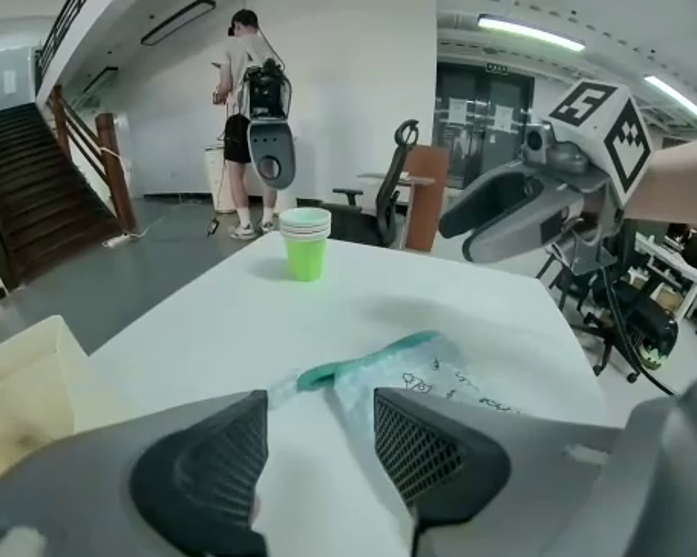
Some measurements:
A string stretched from the spot at pixel (x=363, y=115) to the spot at pixel (x=274, y=421) would measure 2.37 meters.
Depth-wise, the spot at pixel (x=454, y=170) exceeds the spot at pixel (x=193, y=141) by 1.66 meters.
From the camera's viewpoint, the closer of the spot at pixel (x=274, y=421) and the spot at pixel (x=449, y=366) is the spot at pixel (x=274, y=421).
Of the spot at pixel (x=132, y=400) and the spot at pixel (x=363, y=115), the camera is farther from the spot at pixel (x=363, y=115).
Measured in 3D, the distance from the spot at pixel (x=417, y=195) to the spot at pixel (x=132, y=400) is 2.24 meters.
The distance between the lens and the spot at pixel (x=417, y=195) is 2.03 meters.
